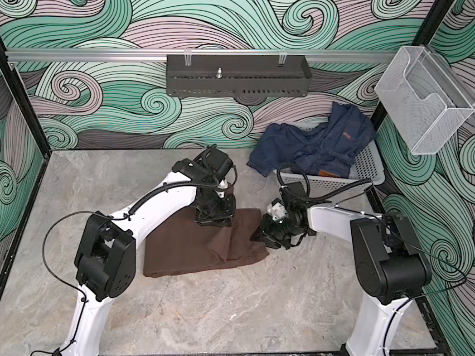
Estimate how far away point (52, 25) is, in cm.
93.6
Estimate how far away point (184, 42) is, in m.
0.988
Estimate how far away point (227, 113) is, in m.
1.179
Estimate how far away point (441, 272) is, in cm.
89.4
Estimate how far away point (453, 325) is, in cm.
85.2
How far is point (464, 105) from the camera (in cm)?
78.2
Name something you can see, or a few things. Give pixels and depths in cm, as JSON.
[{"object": "navy blue trousers", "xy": [347, 128], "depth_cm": 114.2}]
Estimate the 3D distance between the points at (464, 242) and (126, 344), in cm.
87.6
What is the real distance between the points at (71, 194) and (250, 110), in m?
0.689
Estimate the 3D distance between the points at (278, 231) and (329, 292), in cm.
22.0
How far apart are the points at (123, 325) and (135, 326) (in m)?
0.029
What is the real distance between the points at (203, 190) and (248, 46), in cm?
54.0
